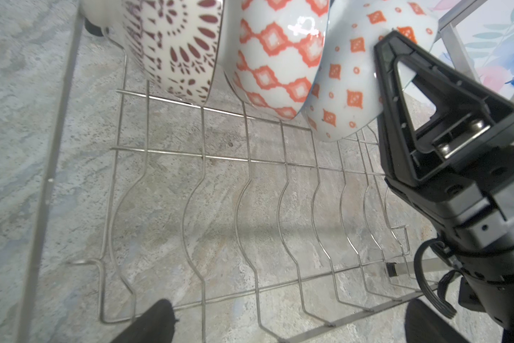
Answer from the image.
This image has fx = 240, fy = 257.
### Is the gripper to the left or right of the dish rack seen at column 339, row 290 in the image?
left

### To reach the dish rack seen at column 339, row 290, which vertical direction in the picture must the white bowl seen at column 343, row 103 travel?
down

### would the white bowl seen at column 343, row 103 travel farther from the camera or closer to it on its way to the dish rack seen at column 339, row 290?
farther

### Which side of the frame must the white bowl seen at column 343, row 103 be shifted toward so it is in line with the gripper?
left

